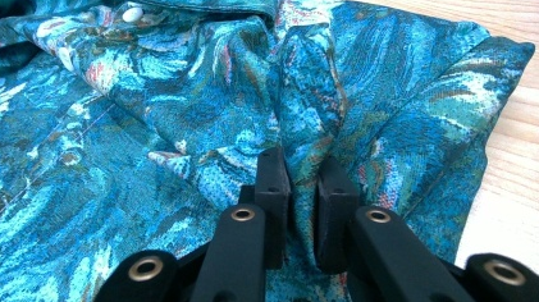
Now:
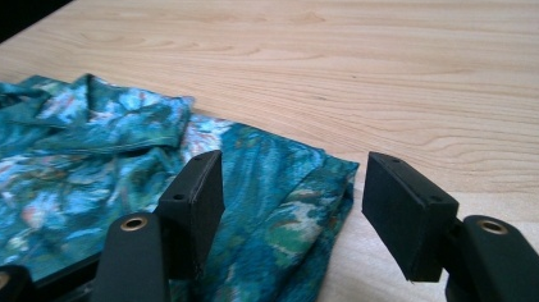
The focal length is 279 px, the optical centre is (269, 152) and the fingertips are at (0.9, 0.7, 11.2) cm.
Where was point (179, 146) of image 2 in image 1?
[274, 24]
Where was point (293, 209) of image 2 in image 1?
[463, 79]
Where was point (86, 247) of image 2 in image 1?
[175, 113]
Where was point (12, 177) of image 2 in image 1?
[69, 31]
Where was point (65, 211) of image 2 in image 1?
[141, 74]
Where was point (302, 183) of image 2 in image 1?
[472, 52]
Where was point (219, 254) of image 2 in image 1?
[351, 133]
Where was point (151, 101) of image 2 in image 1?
out of view
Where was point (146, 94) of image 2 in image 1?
out of view
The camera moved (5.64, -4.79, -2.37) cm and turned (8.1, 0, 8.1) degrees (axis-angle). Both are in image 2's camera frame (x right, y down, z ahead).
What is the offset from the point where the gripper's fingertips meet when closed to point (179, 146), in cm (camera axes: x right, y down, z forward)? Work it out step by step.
Match in image 1: (274, 24)
Lens distortion: small
With the camera's turn undone = (274, 24) rotated by (-8.1, 0, -8.1) degrees = (259, 70)
Shift in x = 259 - 179 = 80 px
Pixels from centre = 259 - 269 = -10 px
Depth = (focal length * move right - pixels from centre * move ahead) / shift = (279 * 5.64 - (-10) * (-2.37)) / 80 = (1573.56 - 23.7) / 80 = 1549.86 / 80 = 19.4 cm
Right of the camera = (x - centre x) * depth / focal length = (179 - 269) * 19.4 / 279 = -6.3 cm
Down from the camera = (y - centre y) * depth / focal length = (146 - 152) * 19.4 / 279 = -0.4 cm
Offset = (right, down, depth) - fingertips = (-6.3, -0.4, 19.4) - (0.9, 0.7, 11.2) = (-7.2, -1.1, 8.2) cm
Would the fingertips close on that exact spot? no
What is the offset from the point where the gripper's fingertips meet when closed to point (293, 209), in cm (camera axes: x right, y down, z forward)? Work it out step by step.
Match in image 1: (463, 79)
Lens distortion: small
With the camera's turn undone = (463, 79) rotated by (-8.1, 0, -8.1) degrees = (448, 94)
Shift in x = 448 - 293 = 155 px
Pixels from centre = 448 - 269 = 179 px
Depth = (focal length * move right - pixels from centre * move ahead) / shift = (279 * 5.64 - 179 * (-2.37)) / 155 = (1573.56 - (-424.23)) / 155 = 1997.79 / 155 = 12.9 cm
Right of the camera = (x - centre x) * depth / focal length = (293 - 269) * 12.9 / 279 = 1.1 cm
Down from the camera = (y - centre y) * depth / focal length = (209 - 152) * 12.9 / 279 = 2.6 cm
Offset = (right, down, depth) - fingertips = (1.1, 2.6, 12.9) - (0.9, 0.7, 11.2) = (0.2, 1.9, 1.7) cm
Would the fingertips close on that exact spot? no
